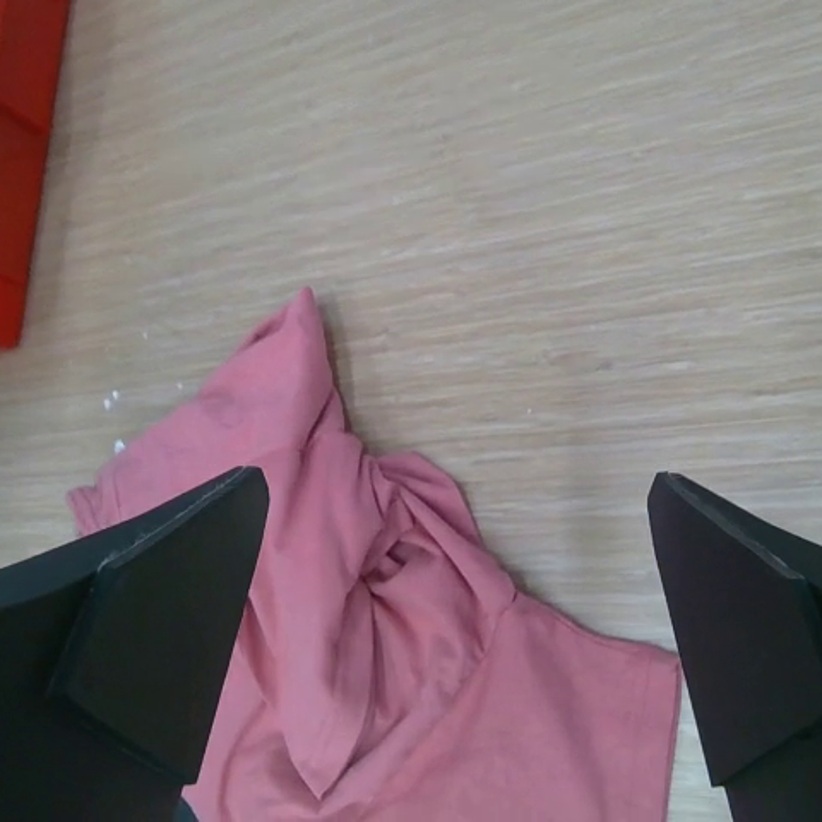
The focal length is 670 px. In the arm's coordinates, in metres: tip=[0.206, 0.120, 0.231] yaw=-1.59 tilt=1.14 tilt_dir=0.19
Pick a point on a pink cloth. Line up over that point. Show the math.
Pink cloth: at (403, 689)
Going straight down, the gripper lands at: (633, 533)
Gap right in the picture ≈ -0.130 m
Gap up in the picture ≈ -0.087 m
Picture right, in the arm's axes = (cos(yaw), sin(yaw)) = (cos(-1.59), sin(-1.59)) = (-0.019, -1.000)
Picture up, in the arm's axes = (-sin(yaw), cos(yaw)) = (1.000, -0.019)
Move = gap right · picture right + gap up · picture up = -0.130 · (-0.019, -1.000) + (-0.087) · (1.000, -0.019) = (-0.085, 0.132) m
New position = tip + move = (0.206, 0.120) + (-0.085, 0.132) = (0.121, 0.252) m
Length of the move = √((-0.085)² + 0.132²) = 0.157 m
Lined up to begin with (within 0.02 m)? 0.157 ≥ 0.02, so no
